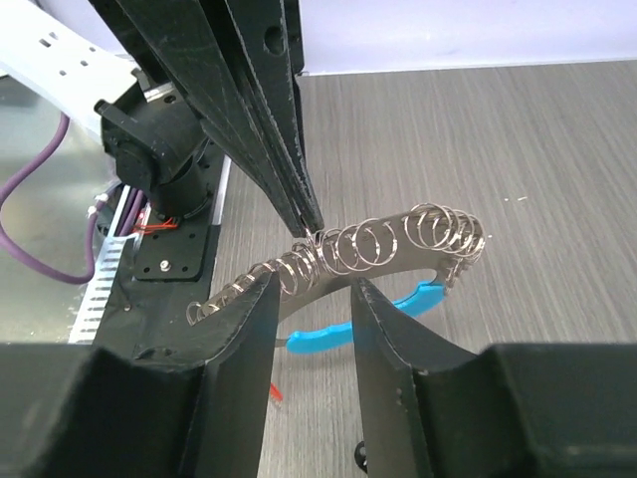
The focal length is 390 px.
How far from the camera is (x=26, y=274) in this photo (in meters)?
0.405

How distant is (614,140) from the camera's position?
46.3cm

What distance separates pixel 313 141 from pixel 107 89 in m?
0.240

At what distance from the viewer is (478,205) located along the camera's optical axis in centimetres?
42.2

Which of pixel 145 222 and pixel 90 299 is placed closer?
pixel 90 299

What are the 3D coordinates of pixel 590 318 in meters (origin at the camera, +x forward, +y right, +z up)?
(0.347, 0.244, -0.072)

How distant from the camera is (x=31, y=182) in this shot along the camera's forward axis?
1.567ft

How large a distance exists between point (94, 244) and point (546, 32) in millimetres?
689

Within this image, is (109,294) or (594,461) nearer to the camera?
(594,461)

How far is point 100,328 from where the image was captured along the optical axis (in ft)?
1.202

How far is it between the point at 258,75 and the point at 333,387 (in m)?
0.267

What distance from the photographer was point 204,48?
0.127 metres

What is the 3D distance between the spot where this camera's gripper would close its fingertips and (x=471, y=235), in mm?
93

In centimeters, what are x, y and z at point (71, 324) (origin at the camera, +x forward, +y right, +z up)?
(37.2, -24.0, -8.3)

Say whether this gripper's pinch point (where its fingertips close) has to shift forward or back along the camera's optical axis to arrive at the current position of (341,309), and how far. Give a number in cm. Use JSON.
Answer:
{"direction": "forward", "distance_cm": 21.6}

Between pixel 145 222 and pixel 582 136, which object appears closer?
pixel 145 222

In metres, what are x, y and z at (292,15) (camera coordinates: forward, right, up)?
(0.163, -0.012, 0.094)

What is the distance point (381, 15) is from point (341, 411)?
1.754 ft

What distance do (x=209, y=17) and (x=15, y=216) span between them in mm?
457

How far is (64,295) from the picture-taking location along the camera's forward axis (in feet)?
1.279

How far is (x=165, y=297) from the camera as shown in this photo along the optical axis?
38.1 centimetres

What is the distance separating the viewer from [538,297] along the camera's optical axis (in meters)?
0.361

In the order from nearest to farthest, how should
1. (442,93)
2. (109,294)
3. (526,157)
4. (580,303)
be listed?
(580,303) → (109,294) → (526,157) → (442,93)

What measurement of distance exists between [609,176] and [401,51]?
1.136 ft

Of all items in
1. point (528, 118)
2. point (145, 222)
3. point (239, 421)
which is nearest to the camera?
point (239, 421)

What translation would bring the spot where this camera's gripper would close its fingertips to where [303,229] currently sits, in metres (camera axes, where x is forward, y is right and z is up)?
(0.025, -0.005, 0.022)

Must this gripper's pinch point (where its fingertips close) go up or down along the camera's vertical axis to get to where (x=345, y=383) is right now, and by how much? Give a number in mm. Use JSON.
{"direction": "down", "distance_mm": 105}
